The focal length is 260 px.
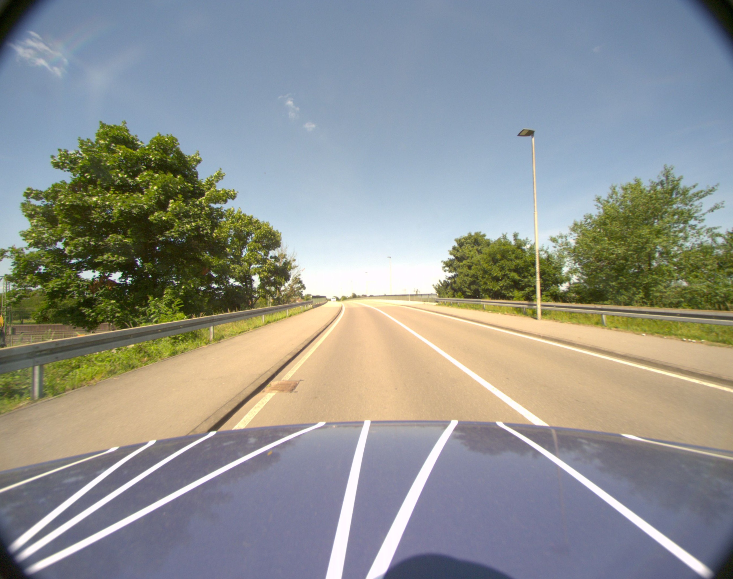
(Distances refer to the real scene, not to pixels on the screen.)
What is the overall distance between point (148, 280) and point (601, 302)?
824 inches

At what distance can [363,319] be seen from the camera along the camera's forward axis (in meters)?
15.1

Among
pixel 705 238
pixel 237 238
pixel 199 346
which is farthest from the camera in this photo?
pixel 237 238

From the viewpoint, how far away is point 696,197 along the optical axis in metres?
8.10

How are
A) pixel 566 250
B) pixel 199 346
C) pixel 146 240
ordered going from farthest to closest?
1. pixel 566 250
2. pixel 146 240
3. pixel 199 346

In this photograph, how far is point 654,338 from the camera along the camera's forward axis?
22.5 feet

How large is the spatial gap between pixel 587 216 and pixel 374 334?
11.4 metres

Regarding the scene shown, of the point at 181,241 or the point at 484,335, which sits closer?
the point at 484,335

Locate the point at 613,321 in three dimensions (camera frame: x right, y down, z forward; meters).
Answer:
(8.50, 1.00, 8.90)

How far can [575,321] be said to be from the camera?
10257mm

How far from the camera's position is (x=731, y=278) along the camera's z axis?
376 inches

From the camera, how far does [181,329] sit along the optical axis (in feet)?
20.4

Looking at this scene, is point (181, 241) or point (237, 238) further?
point (237, 238)

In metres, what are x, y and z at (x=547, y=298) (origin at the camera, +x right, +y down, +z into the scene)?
(12.24, 0.41, 17.58)

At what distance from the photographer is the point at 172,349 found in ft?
22.8

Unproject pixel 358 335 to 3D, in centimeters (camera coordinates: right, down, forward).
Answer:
(-38, 164, 986)

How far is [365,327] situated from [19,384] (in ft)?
30.8

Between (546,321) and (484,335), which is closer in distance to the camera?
(484,335)

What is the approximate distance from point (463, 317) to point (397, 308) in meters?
11.3

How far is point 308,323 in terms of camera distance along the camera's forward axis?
12.9 m

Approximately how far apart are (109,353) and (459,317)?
536 inches

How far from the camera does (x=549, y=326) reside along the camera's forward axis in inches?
390

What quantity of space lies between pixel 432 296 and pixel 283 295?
51.9 ft
